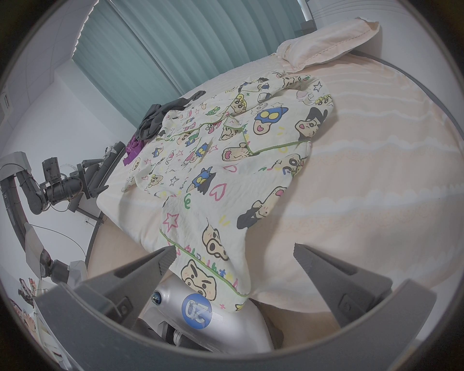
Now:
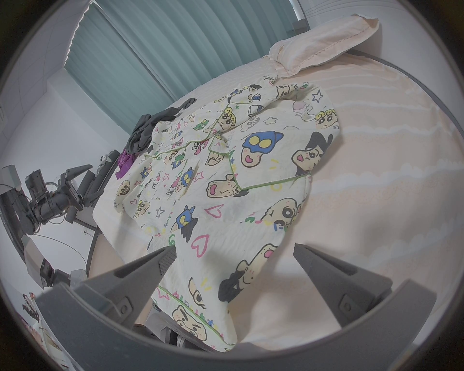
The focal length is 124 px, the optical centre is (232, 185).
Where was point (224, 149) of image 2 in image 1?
[237, 125]
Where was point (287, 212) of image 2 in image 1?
[293, 162]
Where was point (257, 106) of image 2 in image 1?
[265, 94]
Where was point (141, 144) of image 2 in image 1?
[151, 131]
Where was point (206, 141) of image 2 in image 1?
[219, 122]
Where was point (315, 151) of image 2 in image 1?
[314, 122]
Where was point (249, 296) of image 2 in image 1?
[261, 239]
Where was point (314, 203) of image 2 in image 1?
[315, 160]
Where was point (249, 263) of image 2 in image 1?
[262, 202]
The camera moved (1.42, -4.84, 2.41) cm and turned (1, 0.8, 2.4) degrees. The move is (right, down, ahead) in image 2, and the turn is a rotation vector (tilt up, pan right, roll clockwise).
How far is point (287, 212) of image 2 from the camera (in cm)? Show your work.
Match in image 1: (293, 162)
Lens distortion: small
Without the rotation = (293, 162) rotated by (-1, -0.8, -2.4) degrees = (290, 162)
Disparity in y = 162 - 212 = -50 px
Pixels from centre = 162 - 185 = -23 px
Depth = (focal length · move down - pixels from centre · move ahead) / disparity = (124 · (-4.84) - (-23) · 2.41) / (-50) = (-600.16 - (-55.43)) / (-50) = -544.73 / (-50) = 10.9 cm
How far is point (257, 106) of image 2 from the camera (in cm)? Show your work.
Match in image 1: (265, 94)
Lens distortion: too large to triangulate
Estimated depth ≈ 20.7 cm
